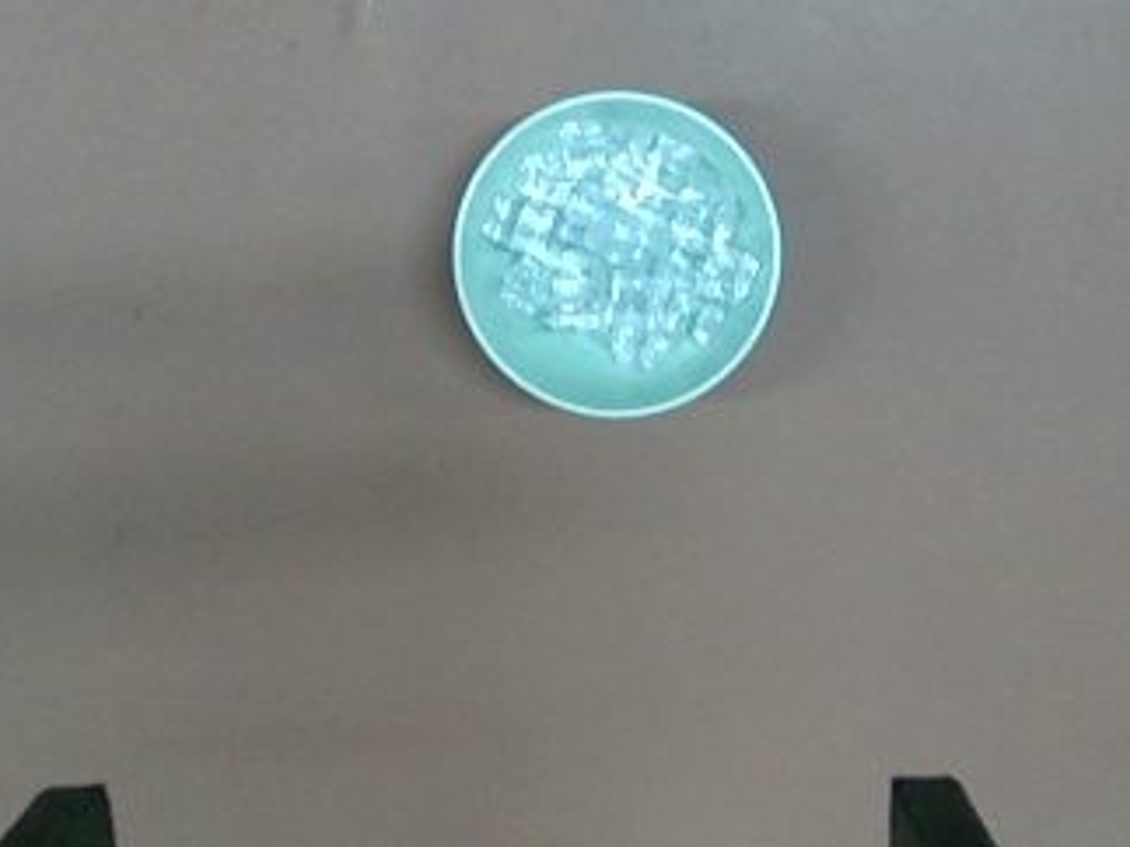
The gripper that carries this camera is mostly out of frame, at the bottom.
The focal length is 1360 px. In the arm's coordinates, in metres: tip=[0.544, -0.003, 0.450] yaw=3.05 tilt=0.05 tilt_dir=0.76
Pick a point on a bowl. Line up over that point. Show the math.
Bowl: at (498, 327)
Spot straight below the gripper: (589, 299)
Offset right in the image ~ -0.038 m
Offset up in the image ~ -0.010 m
Image right, in the arm's axes = (cos(yaw), sin(yaw)) = (cos(3.05), sin(3.05)) = (-0.996, 0.091)
Image up, in the arm's axes = (-sin(yaw), cos(yaw)) = (-0.091, -0.996)
Move = offset right * image right + offset up * image up = -0.038 * (-0.996, 0.091) + (-0.010) * (-0.091, -0.996) = (0.039, 0.007) m
New position = tip + move = (0.544, -0.003) + (0.039, 0.007) = (0.583, 0.004) m
Length of the move = sqrt(0.039**2 + 0.007**2) = 0.040 m
Lined up before the move (within 0.02 m)? 0.040 >= 0.02, so no
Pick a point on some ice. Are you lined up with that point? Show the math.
Ice: at (620, 250)
Spot straight below the gripper: (589, 299)
Offset right in the image ~ 0.014 m
Offset up in the image ~ 0.021 m
Image right, in the arm's axes = (cos(yaw), sin(yaw)) = (cos(3.05), sin(3.05)) = (-0.996, 0.091)
Image up, in the arm's axes = (-sin(yaw), cos(yaw)) = (-0.091, -0.996)
Move = offset right * image right + offset up * image up = 0.014 * (-0.996, 0.091) + 0.021 * (-0.091, -0.996) = (-0.016, -0.020) m
New position = tip + move = (0.544, -0.003) + (-0.016, -0.020) = (0.528, -0.023) m
Length of the move = sqrt((-0.016)**2 + (-0.020)**2) = 0.026 m
Lined up (within 0.02 m)? 0.026 >= 0.02, so no
